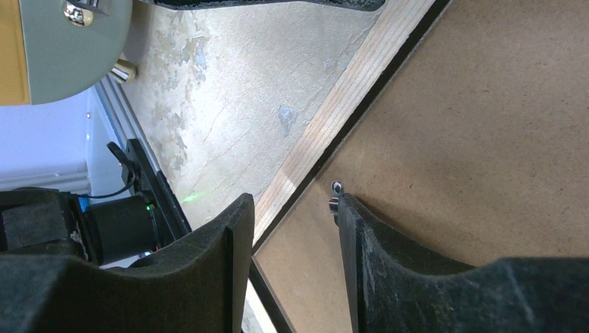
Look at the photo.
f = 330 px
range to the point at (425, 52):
11.5 centimetres
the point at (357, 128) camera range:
14.3 centimetres
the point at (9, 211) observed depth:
26.2 centimetres
